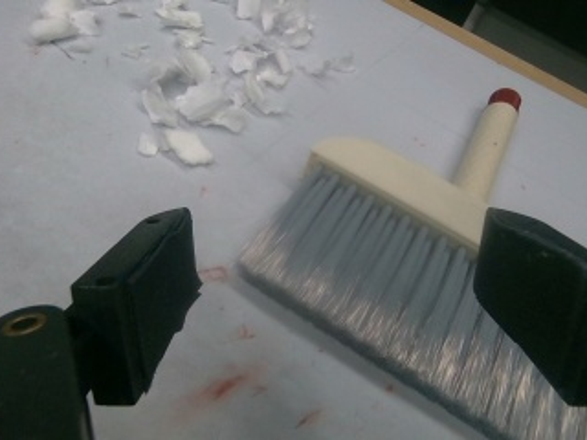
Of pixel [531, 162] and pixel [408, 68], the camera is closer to pixel [531, 162].
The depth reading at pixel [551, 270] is 3 in.
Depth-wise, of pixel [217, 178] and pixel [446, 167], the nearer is pixel [217, 178].
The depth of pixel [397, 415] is 6 in.
